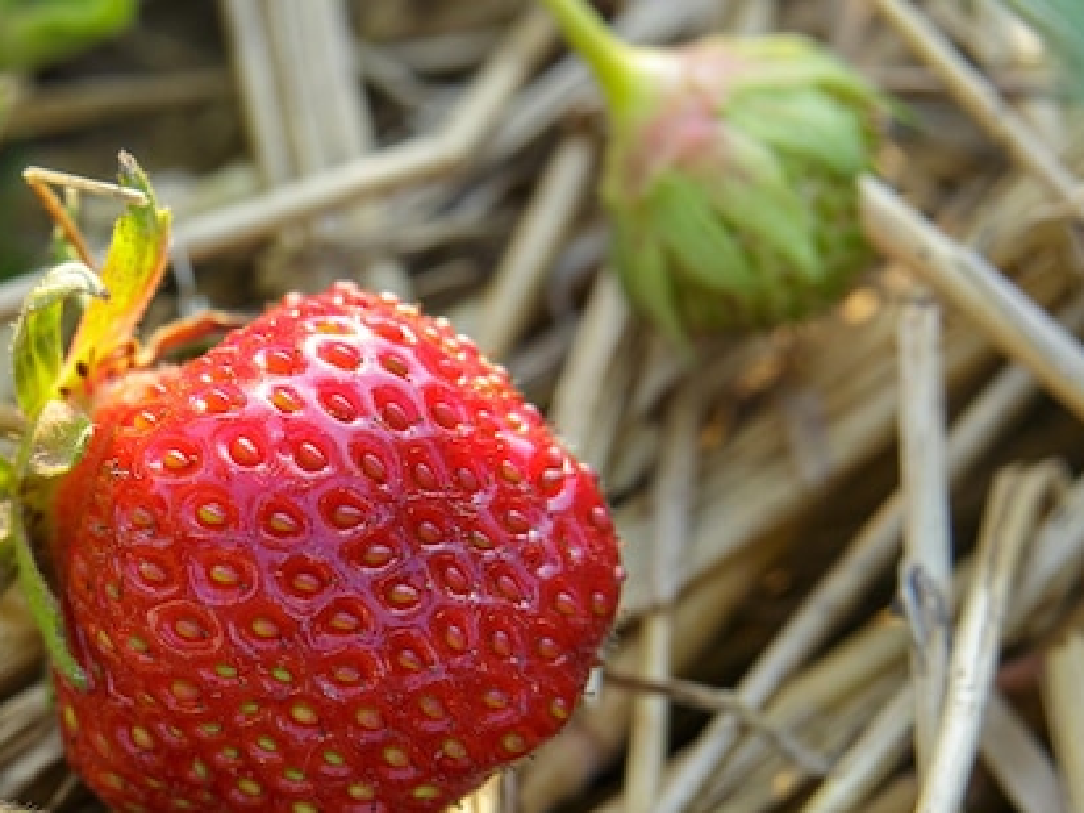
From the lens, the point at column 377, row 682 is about 17.0 cm away.
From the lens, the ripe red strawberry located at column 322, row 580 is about 16.9 cm away.
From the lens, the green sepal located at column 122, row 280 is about 17.9 cm away.
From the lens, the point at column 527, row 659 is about 17.3 cm away.
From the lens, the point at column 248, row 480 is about 16.9 cm away.
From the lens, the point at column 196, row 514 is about 16.9 cm away.
